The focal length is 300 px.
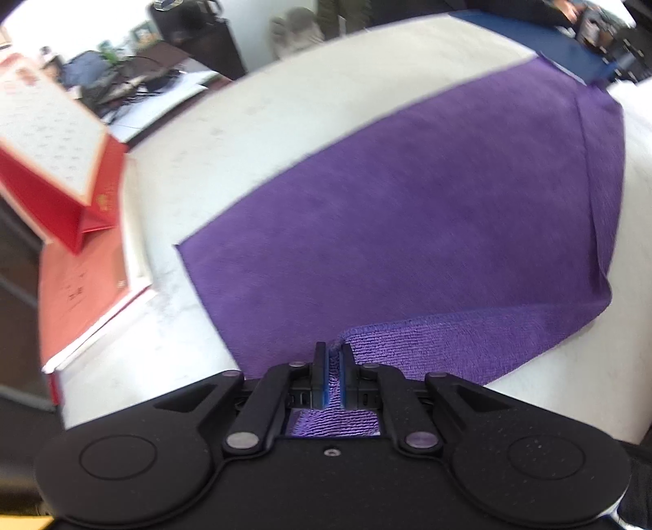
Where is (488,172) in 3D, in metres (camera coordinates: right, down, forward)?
(0.148, -0.098, 0.246)

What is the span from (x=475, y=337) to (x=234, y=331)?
171mm

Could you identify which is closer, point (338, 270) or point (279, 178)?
point (338, 270)

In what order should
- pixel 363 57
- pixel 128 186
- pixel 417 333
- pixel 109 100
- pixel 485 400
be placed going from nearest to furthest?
pixel 485 400 < pixel 417 333 < pixel 128 186 < pixel 363 57 < pixel 109 100

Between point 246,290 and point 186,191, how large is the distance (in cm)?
16.0

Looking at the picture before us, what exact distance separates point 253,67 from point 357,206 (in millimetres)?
1851

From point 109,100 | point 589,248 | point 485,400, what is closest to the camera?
point 485,400

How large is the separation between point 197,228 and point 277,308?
12.8 cm

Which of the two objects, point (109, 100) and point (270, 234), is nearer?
point (270, 234)

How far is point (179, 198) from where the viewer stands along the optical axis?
0.303 metres

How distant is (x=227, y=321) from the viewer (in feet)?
0.742

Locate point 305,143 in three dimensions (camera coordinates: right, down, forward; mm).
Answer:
(-28, -142, 303)

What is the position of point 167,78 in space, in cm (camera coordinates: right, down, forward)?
(-36.7, -44.3, 50.1)

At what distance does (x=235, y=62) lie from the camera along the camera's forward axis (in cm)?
127.8

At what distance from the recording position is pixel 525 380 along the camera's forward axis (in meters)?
0.169

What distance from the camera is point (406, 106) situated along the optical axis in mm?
309

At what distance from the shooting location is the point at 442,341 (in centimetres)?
17.1

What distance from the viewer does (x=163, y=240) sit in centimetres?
28.0

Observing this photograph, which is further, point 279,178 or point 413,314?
point 279,178

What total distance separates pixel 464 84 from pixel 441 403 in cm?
40.6

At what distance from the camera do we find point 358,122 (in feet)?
1.004

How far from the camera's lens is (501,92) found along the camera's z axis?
0.995ft

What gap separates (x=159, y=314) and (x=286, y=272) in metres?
0.126
